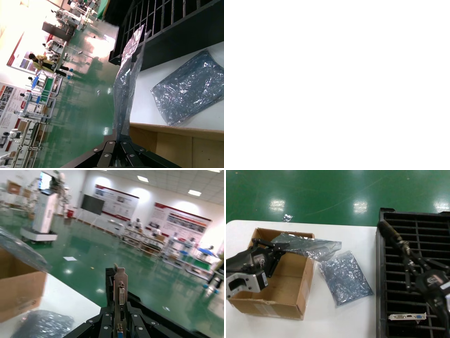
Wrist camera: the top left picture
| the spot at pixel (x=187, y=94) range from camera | 42.9 centimeters. |
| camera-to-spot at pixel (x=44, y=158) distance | 465.0 centimeters. |
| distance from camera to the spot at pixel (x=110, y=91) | 249.8 centimeters. |
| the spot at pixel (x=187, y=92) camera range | 43.2 centimeters. |
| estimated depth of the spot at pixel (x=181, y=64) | 49.5 centimeters. |
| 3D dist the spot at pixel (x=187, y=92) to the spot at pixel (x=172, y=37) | 17.8 centimeters. |
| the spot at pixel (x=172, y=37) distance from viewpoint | 41.5 centimeters. |
